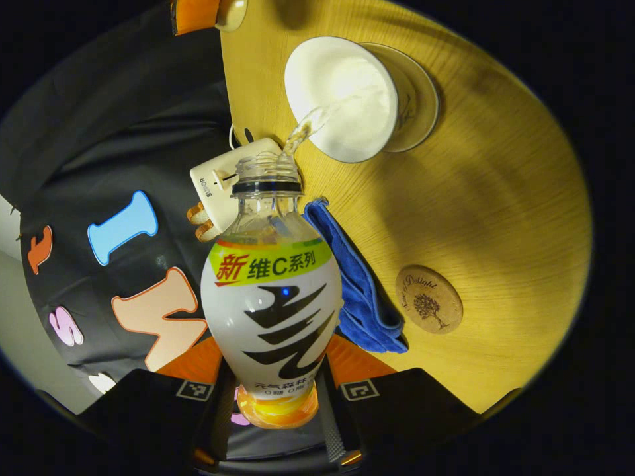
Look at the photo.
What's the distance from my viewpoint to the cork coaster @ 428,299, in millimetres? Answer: About 197 mm.
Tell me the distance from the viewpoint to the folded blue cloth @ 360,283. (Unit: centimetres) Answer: 32.6 cm, roughly.
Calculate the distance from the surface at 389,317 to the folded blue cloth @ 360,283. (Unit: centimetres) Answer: Around 7.8 cm.
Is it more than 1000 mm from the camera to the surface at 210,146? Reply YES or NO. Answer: NO
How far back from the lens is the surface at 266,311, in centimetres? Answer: That's 6.5 cm.
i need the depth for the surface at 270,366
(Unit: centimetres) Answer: Somewhere near 7.2 cm.
